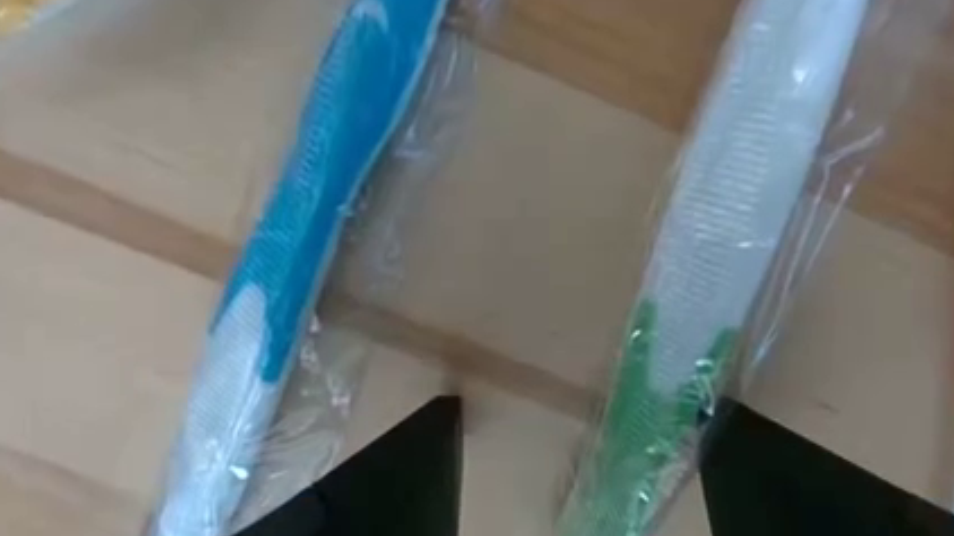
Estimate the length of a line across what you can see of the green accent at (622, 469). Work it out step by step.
Physical size ≈ 1.3 cm
Edge pixels: (589, 457), (674, 488)
Size in pixels = √((674 - 589)² + (488 - 457)²) = 90 px
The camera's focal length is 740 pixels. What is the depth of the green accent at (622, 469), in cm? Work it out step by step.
Depth = focal length × physical size / size in pixels = 740 × 1.3 / 90 = 10.7 cm
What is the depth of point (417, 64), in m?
0.083
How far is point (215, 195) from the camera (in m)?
0.092
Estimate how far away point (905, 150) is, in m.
0.085
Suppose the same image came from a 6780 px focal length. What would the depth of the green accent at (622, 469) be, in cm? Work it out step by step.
Depth = focal length × physical size / size in pixels = 6780 × 1.3 / 90 = 97.9 cm
